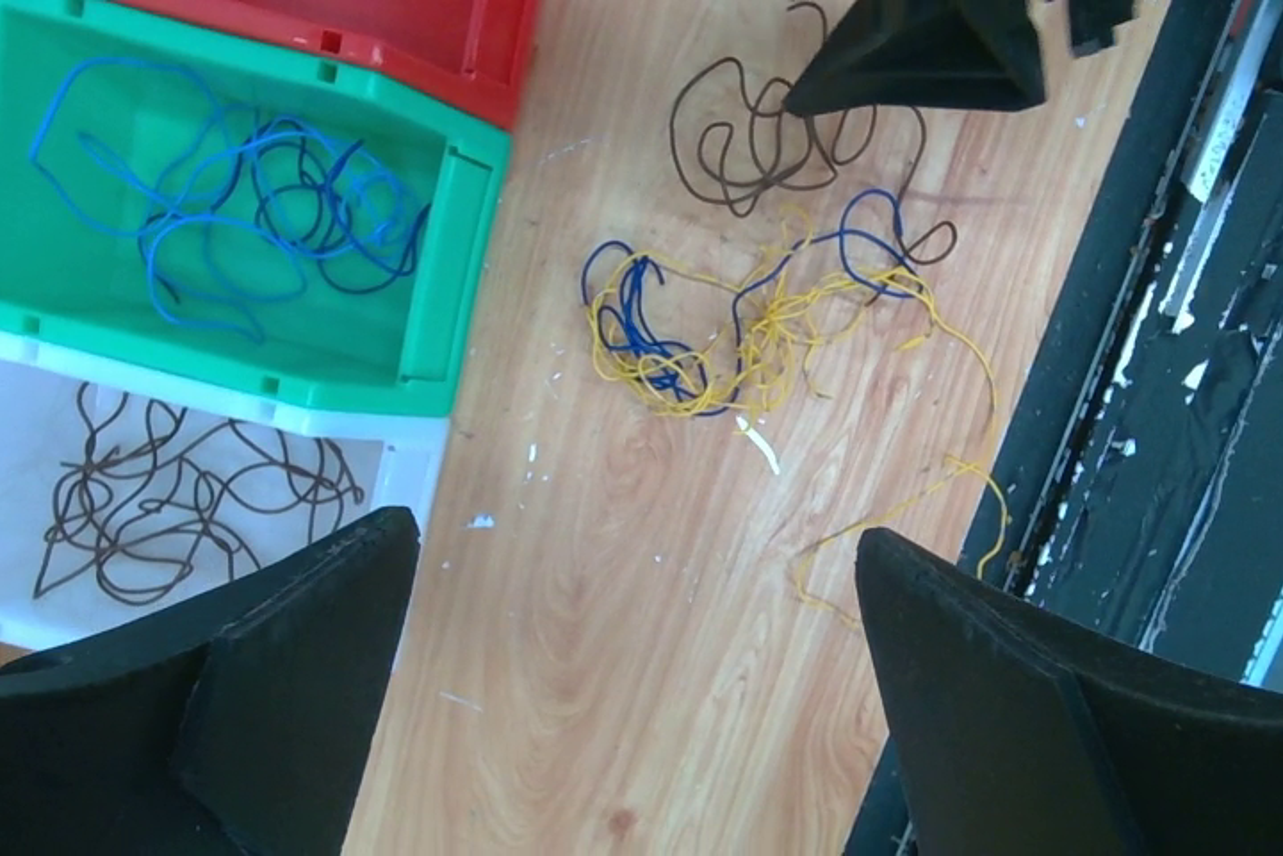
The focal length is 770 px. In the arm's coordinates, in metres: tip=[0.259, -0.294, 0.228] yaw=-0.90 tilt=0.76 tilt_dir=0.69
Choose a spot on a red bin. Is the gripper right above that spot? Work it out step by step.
Red bin: pixel (453, 45)
Where the gripper would land: (648, 422)
Offset right in the image ≈ -0.081 m
Offset up in the image ≈ 0.156 m
Image right, in the arm's axes = (cos(yaw), sin(yaw)) = (cos(-0.90), sin(-0.90)) = (0.622, -0.783)
Image up, in the arm's axes = (-sin(yaw), cos(yaw)) = (0.783, 0.622)
Move = offset right * image right + offset up * image up = -0.081 * (0.622, -0.783) + 0.156 * (0.783, 0.622) = (0.072, 0.160) m
Target = tip + move = (0.259, -0.294) + (0.072, 0.160) = (0.331, -0.134) m
Distance to move = sqrt(0.072^2 + 0.160^2) = 0.175 m
Lined up (within 0.02 m)? 0.175 >= 0.02, so no
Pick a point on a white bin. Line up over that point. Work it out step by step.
White bin: pixel (8, 432)
Where the gripper would land: (648, 422)
Offset right in the image ≈ -0.259 m
Offset up in the image ≈ -0.001 m
Image right, in the arm's axes = (cos(yaw), sin(yaw)) = (cos(-0.90), sin(-0.90)) = (0.622, -0.783)
Image up, in the arm's axes = (-sin(yaw), cos(yaw)) = (0.783, 0.622)
Move = offset right * image right + offset up * image up = -0.259 * (0.622, -0.783) + (-0.001) * (0.783, 0.622) = (-0.162, 0.202) m
Target = tip + move = (0.259, -0.294) + (-0.162, 0.202) = (0.097, -0.092) m
Distance to move = sqrt((-0.162)^2 + 0.202^2) = 0.259 m
Lined up to begin with (within 0.02 m)? 0.259 >= 0.02, so no
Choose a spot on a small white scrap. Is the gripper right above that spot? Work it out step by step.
Small white scrap: pixel (742, 419)
Where the gripper would land: (648, 422)
Offset right in the image ≈ 0.043 m
Offset up in the image ≈ 0.001 m
Image right, in the arm's axes = (cos(yaw), sin(yaw)) = (cos(-0.90), sin(-0.90)) = (0.622, -0.783)
Image up, in the arm's axes = (-sin(yaw), cos(yaw)) = (0.783, 0.622)
Move = offset right * image right + offset up * image up = 0.043 * (0.622, -0.783) + 0.001 * (0.783, 0.622) = (0.028, -0.033) m
Target = tip + move = (0.259, -0.294) + (0.028, -0.033) = (0.287, -0.327) m
Distance to move = sqrt(0.028^2 + (-0.033)^2) = 0.043 m
Lined up (within 0.02 m)? 0.043 >= 0.02, so no
